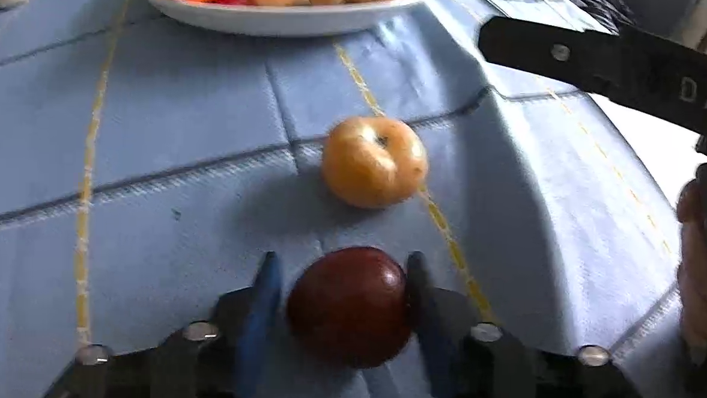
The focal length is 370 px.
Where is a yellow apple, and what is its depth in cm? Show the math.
Pixel: (372, 162)
Edge pixels: (321, 164), (427, 161)
Span in the image = sqrt((427 - 321)^2 + (164 - 161)^2) = 106 px
Real span ≈ 4.5 cm
Depth = focal length * real span / span in the image = 370 * 4.5 / 106 = 15.7 cm
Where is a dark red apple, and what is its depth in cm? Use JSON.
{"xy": [349, 307], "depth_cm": 9.9}
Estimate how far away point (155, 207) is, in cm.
14.8
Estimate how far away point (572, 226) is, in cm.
17.0
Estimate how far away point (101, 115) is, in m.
0.179
